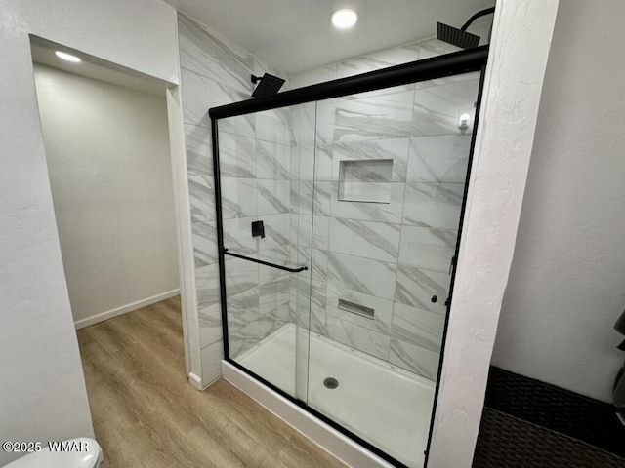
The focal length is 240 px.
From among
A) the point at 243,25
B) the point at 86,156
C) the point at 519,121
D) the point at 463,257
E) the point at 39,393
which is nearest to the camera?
the point at 519,121

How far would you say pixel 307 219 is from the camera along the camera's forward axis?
2039mm

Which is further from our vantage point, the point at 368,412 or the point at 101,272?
the point at 101,272

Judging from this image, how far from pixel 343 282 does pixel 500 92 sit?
1.59 m

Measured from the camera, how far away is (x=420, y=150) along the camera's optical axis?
1.51 m

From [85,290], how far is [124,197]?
975 millimetres

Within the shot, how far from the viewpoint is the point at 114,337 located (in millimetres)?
2205

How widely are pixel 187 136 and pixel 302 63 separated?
1056 millimetres

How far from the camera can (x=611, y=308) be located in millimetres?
705

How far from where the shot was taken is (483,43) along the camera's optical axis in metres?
1.36

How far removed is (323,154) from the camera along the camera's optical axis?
73.2 inches

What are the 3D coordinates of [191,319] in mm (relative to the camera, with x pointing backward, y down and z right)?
(-1635, 586, -826)

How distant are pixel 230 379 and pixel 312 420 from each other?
73 centimetres

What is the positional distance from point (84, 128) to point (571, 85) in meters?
3.22

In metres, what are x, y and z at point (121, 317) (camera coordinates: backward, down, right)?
(-2.54, 0.89, -2.03)

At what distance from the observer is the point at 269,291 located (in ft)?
6.95

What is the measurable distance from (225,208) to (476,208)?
1442mm

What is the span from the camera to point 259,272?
2.00 m

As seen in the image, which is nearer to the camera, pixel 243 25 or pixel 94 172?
pixel 243 25

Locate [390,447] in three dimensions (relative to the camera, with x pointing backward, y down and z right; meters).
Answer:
(-1.25, 1.11, 0.41)

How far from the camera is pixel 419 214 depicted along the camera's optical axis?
5.17 feet

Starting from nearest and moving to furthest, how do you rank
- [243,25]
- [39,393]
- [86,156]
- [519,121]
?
[519,121]
[39,393]
[243,25]
[86,156]

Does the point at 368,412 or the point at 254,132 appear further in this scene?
the point at 254,132
